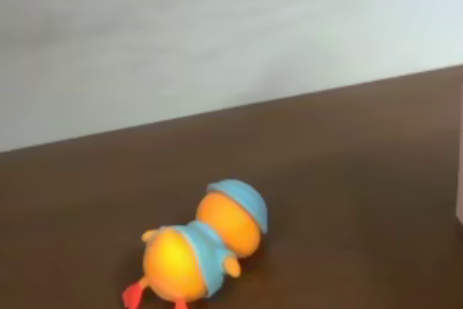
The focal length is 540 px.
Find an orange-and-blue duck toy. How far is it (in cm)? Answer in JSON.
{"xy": [192, 252], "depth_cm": 33.5}
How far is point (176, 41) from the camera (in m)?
0.588
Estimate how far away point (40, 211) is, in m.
0.501
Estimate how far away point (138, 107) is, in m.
0.622
